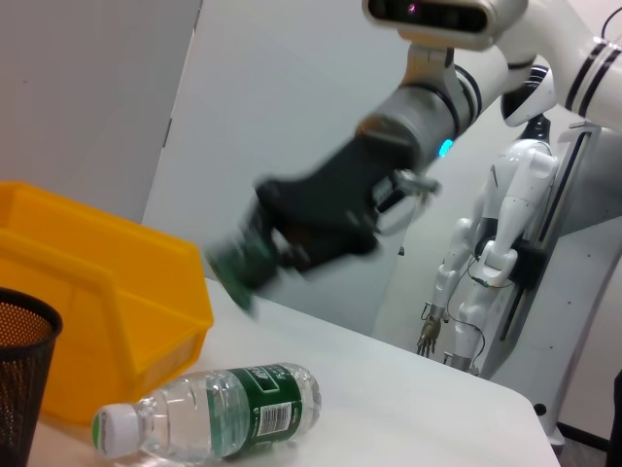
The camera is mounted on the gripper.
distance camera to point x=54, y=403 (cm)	41
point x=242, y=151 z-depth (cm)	87
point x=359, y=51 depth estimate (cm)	85
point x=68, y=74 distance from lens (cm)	60
